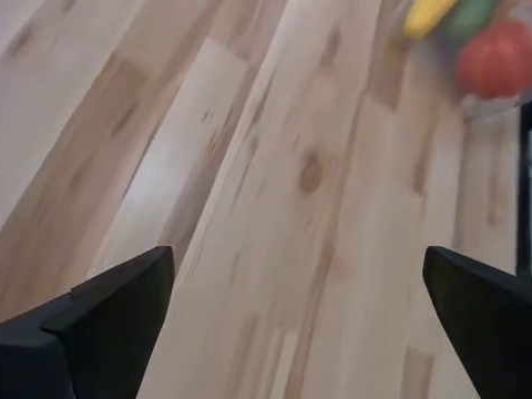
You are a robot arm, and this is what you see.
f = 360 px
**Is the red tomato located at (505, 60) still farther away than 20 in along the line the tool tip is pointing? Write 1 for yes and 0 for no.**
0

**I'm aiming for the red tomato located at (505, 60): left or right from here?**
right

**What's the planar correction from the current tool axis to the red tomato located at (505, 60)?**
8.0 in right / 2.6 in up

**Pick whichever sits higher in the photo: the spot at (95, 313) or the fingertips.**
the fingertips

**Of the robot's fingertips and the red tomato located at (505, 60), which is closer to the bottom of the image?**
the robot's fingertips

